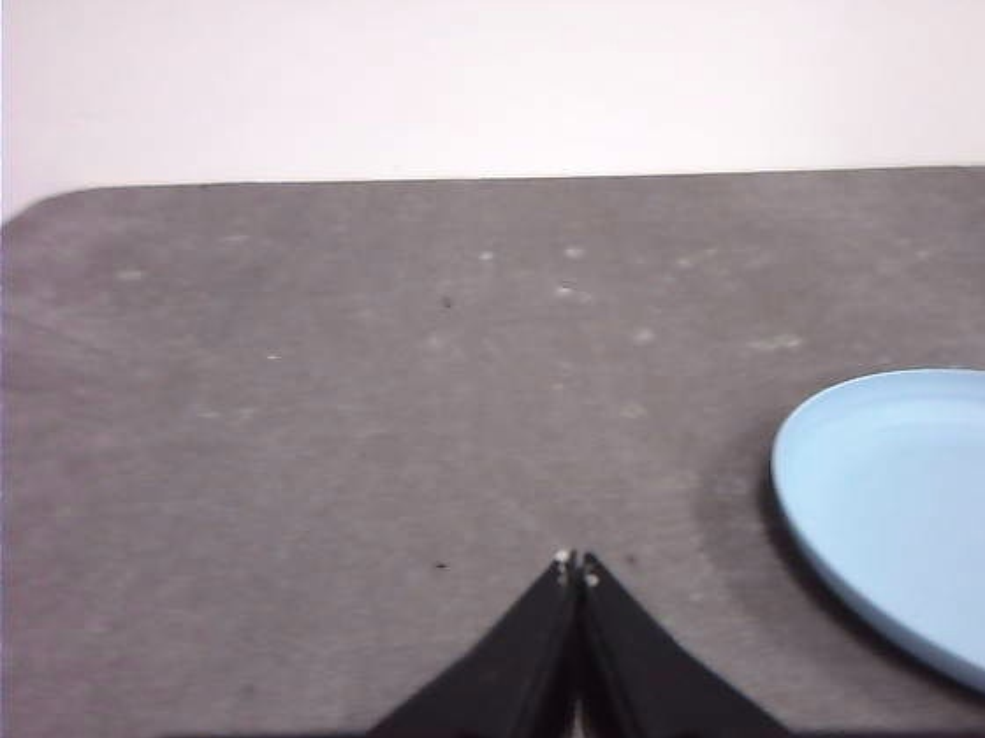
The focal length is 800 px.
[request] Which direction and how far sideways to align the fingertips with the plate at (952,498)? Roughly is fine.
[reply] Right: 16 cm.
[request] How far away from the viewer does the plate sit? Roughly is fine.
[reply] 34 cm.
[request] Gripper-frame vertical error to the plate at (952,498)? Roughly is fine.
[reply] Down: 8 cm.
